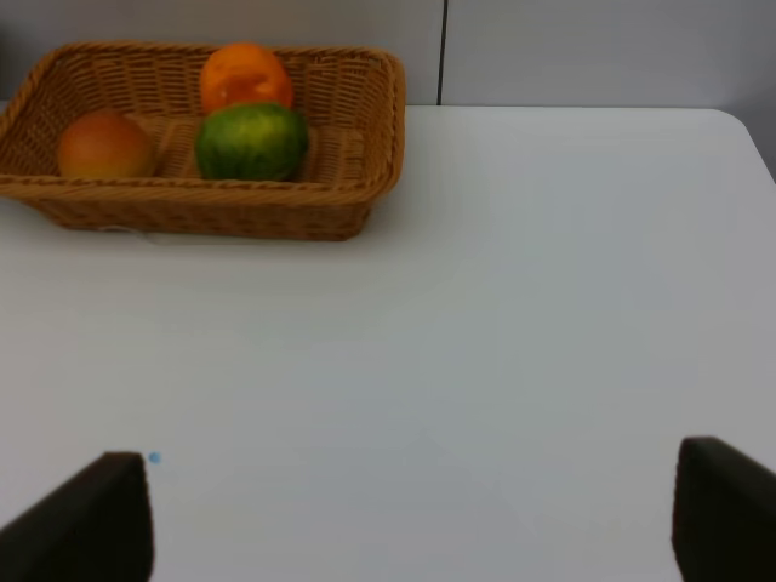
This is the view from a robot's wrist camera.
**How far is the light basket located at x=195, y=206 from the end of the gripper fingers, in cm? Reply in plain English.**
The gap from the gripper tips to the light basket located at x=195, y=206 is around 41.4 cm.

